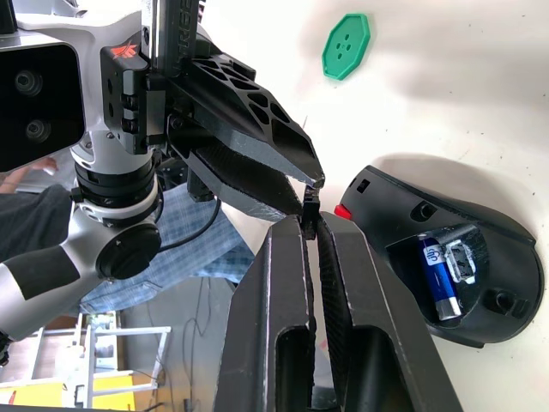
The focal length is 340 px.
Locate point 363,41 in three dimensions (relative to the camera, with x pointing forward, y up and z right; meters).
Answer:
(0.222, 0.108, 0.059)

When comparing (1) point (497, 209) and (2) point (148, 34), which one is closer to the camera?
(2) point (148, 34)

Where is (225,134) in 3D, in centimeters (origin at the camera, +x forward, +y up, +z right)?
(10.7, 2.2, -1.6)

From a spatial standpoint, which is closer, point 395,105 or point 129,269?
point 395,105

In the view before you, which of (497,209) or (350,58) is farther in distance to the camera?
(350,58)

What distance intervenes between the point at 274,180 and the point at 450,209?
0.261 feet

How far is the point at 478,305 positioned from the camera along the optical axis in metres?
0.13

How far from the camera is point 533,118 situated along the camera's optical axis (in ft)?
0.46

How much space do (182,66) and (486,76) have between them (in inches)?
5.47

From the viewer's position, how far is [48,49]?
11.3 centimetres

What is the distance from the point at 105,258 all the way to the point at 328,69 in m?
0.24

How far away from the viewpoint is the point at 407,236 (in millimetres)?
152

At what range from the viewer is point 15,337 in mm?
280

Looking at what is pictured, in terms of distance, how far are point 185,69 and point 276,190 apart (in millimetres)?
59

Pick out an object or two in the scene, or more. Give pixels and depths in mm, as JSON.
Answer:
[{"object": "blue cylindrical battery", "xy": [435, 276], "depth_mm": 148}, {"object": "green octagonal button-like disc", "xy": [346, 44], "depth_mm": 236}]

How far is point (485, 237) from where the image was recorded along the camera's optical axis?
133 millimetres

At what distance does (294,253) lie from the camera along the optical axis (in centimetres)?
7.3

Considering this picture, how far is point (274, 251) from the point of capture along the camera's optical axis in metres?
0.07
